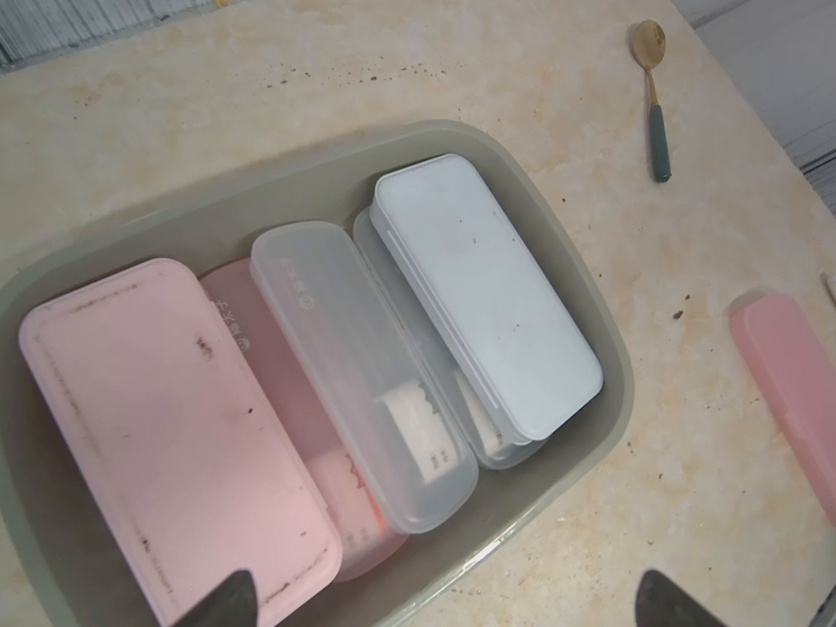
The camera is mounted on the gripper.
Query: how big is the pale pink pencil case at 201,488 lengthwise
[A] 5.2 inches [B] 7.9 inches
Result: [B]
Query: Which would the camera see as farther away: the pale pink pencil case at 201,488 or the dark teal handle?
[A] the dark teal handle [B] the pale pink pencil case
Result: [A]
